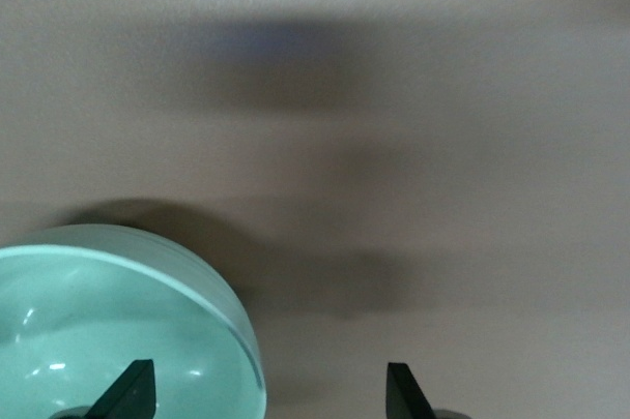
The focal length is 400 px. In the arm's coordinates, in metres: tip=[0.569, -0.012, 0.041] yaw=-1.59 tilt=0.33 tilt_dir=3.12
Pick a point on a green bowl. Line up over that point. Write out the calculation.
Green bowl: at (72, 302)
Going straight down, the gripper lands at: (278, 307)
Error right in the image: about -0.096 m
Error up in the image: about 0.012 m
Image right, in the arm's axes = (cos(yaw), sin(yaw)) = (cos(-1.59), sin(-1.59)) = (-0.019, -1.000)
Image up, in the arm's axes = (-sin(yaw), cos(yaw)) = (1.000, -0.019)
Move = error right * image right + error up * image up = -0.096 * (-0.019, -1.000) + 0.012 * (1.000, -0.019) = (0.014, 0.096) m
Target = tip + move = (0.569, -0.012) + (0.014, 0.096) = (0.583, 0.084) m
Length of the move = sqrt(0.014^2 + 0.096^2) = 0.097 m
Lined up before moving (within 0.02 m)? 0.097 >= 0.02, so no
